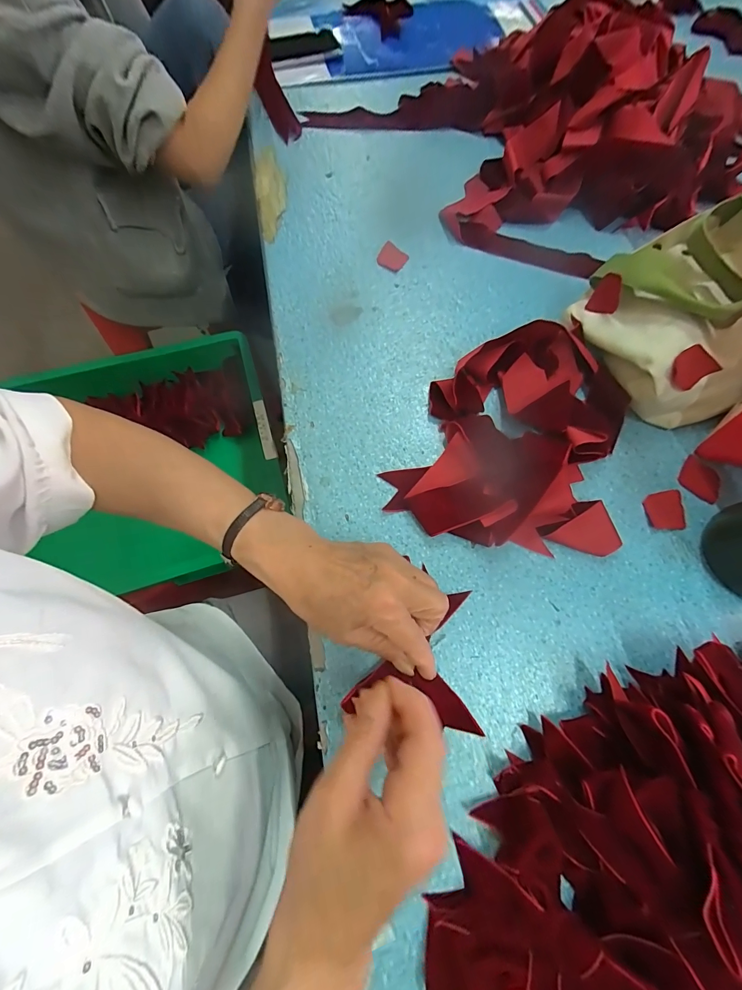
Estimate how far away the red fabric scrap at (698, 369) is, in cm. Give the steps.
Edges: (671, 382), (713, 357)
True span ≈ 4.3 cm
Span in pixels = √((713 − 671)² + (382 − 357)²) = 49 px
Focal length ≈ 380 px
Distance from the camera = focal length × true span ÷ span in pixels = 380 × 4.3 ÷ 49 = 33.3 cm
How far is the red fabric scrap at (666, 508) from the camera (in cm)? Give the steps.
Edges: (643, 510), (684, 510)
True span ≈ 3.6 cm
Span in pixels = 684 − 643 = 41 px
Distance from the camera = focal length × true span ÷ span in pixels = 380 × 3.6 ÷ 41 = 33.4 cm
